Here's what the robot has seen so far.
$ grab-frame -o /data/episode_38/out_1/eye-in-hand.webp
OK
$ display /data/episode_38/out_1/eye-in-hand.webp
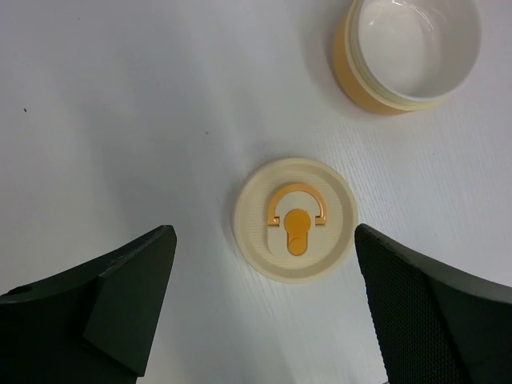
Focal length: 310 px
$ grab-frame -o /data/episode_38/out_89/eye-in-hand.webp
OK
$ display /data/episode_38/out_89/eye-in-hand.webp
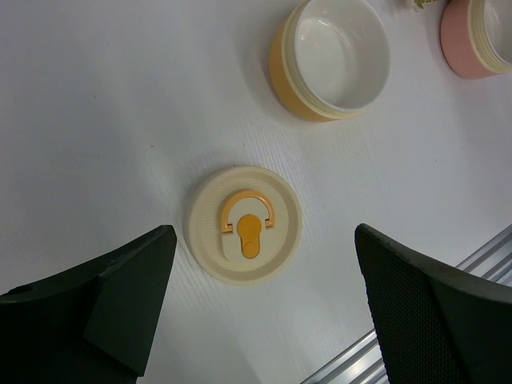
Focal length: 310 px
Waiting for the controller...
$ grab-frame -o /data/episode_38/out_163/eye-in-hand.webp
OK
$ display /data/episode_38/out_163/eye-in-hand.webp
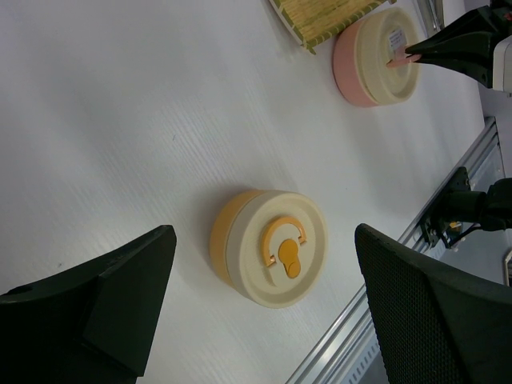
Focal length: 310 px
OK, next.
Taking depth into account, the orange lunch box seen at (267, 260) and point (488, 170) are 74.2 centimeters apart.
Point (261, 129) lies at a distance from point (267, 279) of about 16.5 centimeters.
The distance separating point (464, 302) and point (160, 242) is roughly 10.6 centimeters.
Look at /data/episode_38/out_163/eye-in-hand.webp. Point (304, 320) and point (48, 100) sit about 37.5 centimeters from each other.
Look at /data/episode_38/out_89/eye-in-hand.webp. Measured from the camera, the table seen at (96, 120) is 25.7 centimeters away.
